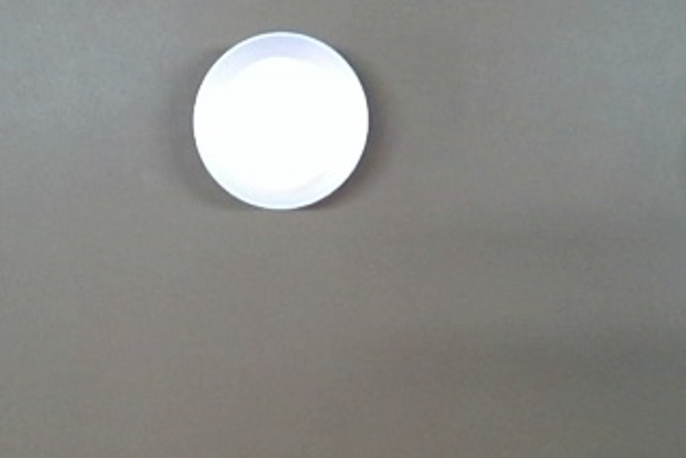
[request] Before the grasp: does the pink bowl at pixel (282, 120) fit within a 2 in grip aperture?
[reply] no
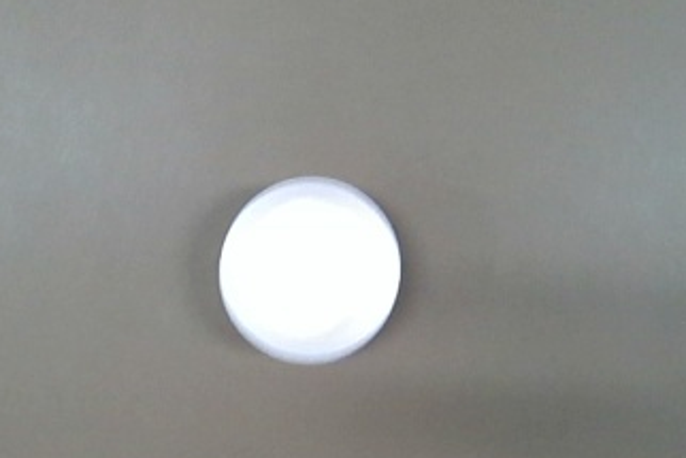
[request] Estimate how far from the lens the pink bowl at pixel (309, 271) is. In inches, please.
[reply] about 22.8 in
